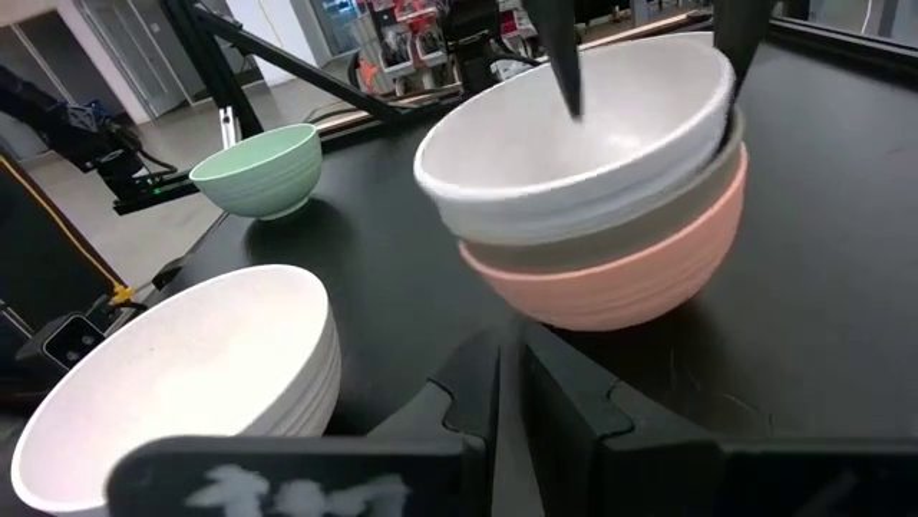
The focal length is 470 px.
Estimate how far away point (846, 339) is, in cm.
21.9
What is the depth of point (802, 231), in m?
0.28
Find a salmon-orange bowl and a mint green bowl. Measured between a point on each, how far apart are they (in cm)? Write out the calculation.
Salmon-orange bowl: pixel (607, 296), depth ≈ 19.4 cm
Mint green bowl: pixel (256, 178), depth ≈ 47.9 cm
Offset in the image plane ≈ 28.9 cm
Depth offset = 47.9 − 19.4 = 28.5 cm
Straight-line distance = √(offset in the image plane² + depth offset²) = √(28.9² + 28.5²) = 40.6 cm
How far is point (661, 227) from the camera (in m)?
0.18
